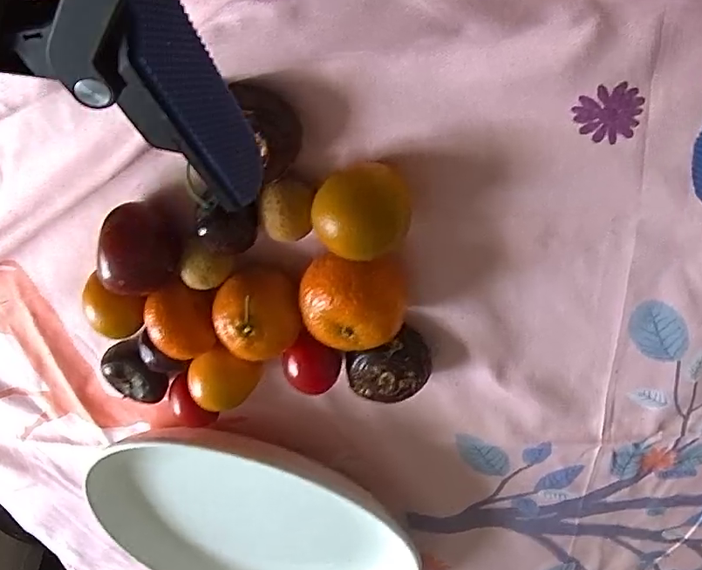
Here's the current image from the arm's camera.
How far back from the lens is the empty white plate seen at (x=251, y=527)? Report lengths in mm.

376mm

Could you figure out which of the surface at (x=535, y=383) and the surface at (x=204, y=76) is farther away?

the surface at (x=535, y=383)

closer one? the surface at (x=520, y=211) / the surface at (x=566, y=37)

the surface at (x=566, y=37)

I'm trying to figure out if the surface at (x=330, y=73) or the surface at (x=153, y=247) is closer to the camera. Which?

the surface at (x=330, y=73)

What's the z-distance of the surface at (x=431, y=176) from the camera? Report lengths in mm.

202mm

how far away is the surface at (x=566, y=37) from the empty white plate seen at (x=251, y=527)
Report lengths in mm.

375mm

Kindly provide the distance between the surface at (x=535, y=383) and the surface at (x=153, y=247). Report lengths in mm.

191mm

